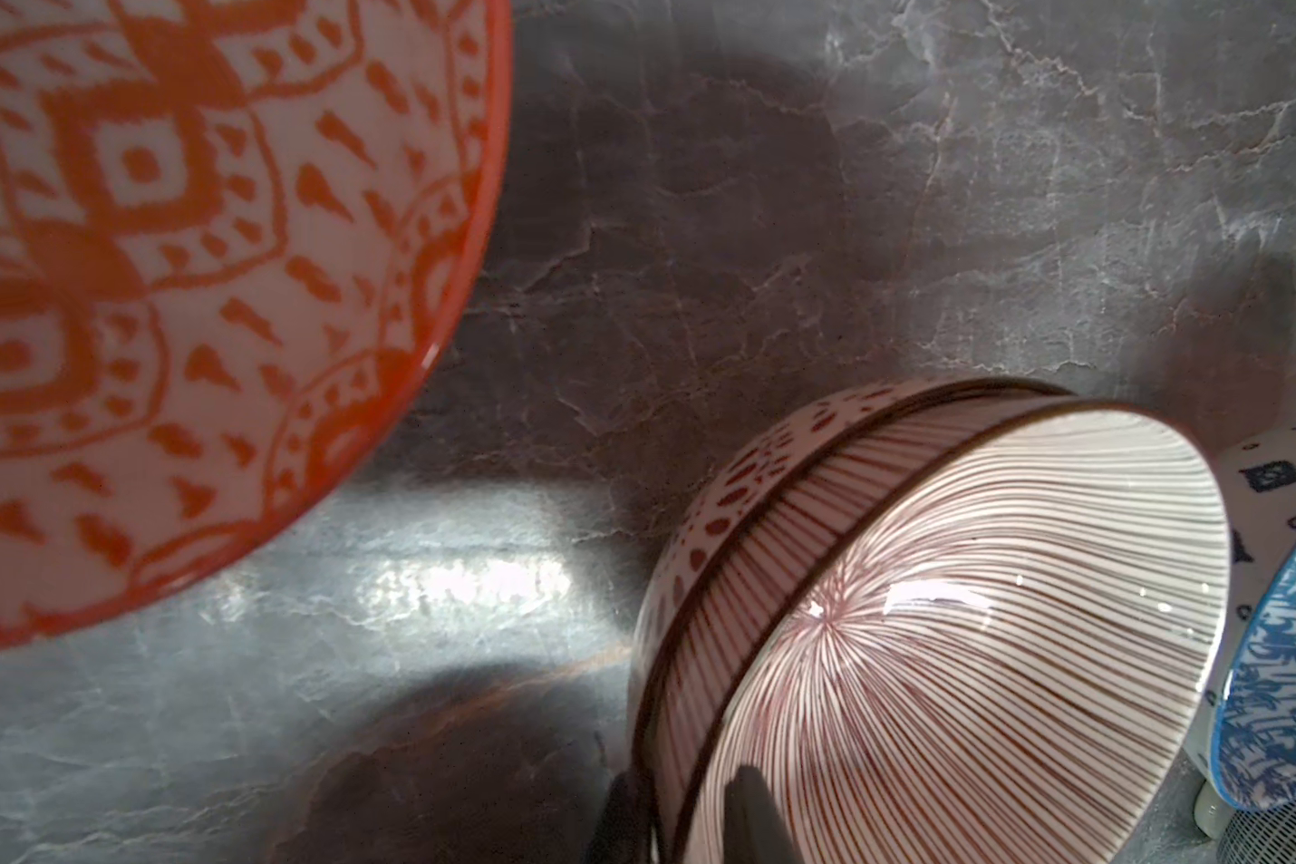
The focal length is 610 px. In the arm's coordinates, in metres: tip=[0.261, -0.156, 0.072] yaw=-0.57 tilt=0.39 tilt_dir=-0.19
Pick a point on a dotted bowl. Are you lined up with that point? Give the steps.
Dotted bowl: pixel (765, 459)
Spot straight below the gripper: (598, 592)
Error right in the image ≈ 0.018 m
Error up in the image ≈ 0.046 m
Image right, in the arm's axes = (cos(yaw), sin(yaw)) = (cos(-0.57), sin(-0.57)) = (0.842, -0.540)
Image up, in the arm's axes = (-sin(yaw), cos(yaw)) = (0.540, 0.842)
Move = error right × image right + error up × image up = 0.018 × (0.842, -0.540) + 0.046 × (0.540, 0.842) = (0.040, 0.029) m
New position = tip + move = (0.261, -0.156) + (0.040, 0.029) = (0.301, -0.127) m
Distance to move = √(0.040² + 0.029²) = 0.049 m
Lined up (within 0.02 m)? 0.049 ≥ 0.02, so no
